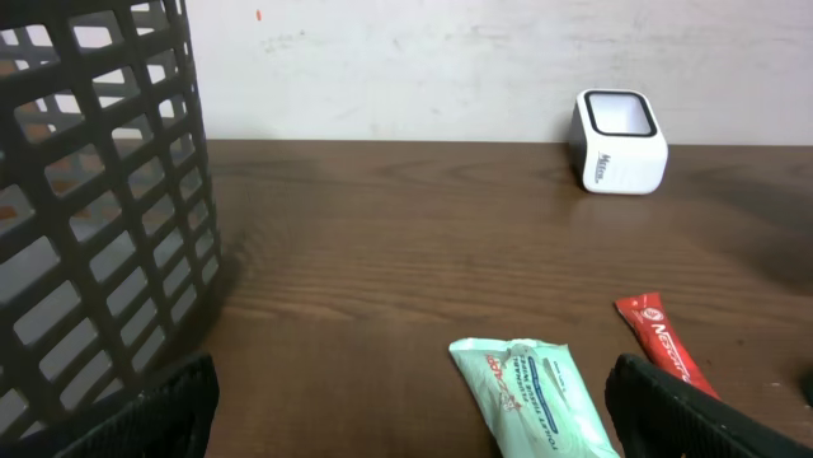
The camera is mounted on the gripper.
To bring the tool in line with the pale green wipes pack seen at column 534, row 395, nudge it right.
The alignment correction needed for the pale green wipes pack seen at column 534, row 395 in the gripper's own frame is 0.071 m to the right and 0.115 m down.
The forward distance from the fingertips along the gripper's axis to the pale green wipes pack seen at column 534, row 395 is 0.098 m.
